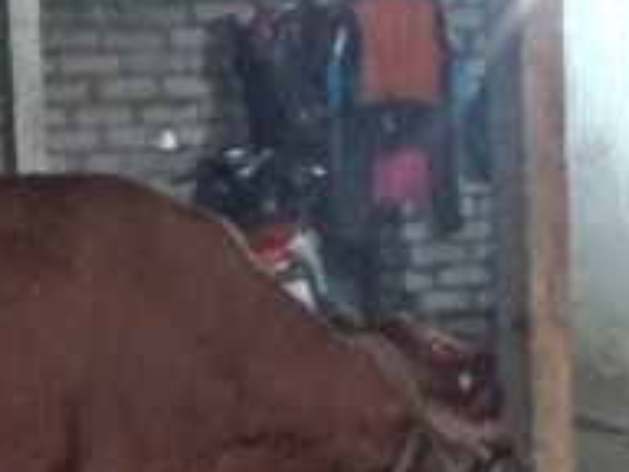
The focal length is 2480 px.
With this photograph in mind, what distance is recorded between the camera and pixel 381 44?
33.2 ft

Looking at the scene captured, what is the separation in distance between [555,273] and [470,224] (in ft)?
18.6

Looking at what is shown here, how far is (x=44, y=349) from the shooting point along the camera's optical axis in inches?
195

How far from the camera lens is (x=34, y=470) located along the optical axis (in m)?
4.99

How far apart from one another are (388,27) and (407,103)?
12.5 inches

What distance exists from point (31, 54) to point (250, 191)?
8.79 feet

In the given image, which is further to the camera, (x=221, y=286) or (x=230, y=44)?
(x=230, y=44)

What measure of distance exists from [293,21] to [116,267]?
5.44m

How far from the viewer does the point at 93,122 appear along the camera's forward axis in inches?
427

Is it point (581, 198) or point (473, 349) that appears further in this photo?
point (581, 198)

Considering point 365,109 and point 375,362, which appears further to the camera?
point 365,109

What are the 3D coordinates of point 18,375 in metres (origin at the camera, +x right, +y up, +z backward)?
(-0.59, -0.28, -4.94)

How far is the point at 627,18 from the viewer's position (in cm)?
959

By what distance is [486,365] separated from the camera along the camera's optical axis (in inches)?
217

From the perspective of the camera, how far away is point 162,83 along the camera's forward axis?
10.9m

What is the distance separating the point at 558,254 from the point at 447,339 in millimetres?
357

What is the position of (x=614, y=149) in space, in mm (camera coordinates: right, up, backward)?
(1184, 343, -9772)

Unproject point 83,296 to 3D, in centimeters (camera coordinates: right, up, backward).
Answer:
(-46, -12, -501)

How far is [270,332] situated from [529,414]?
732mm

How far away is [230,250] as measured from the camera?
17.2ft

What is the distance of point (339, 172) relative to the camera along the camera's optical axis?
10291mm
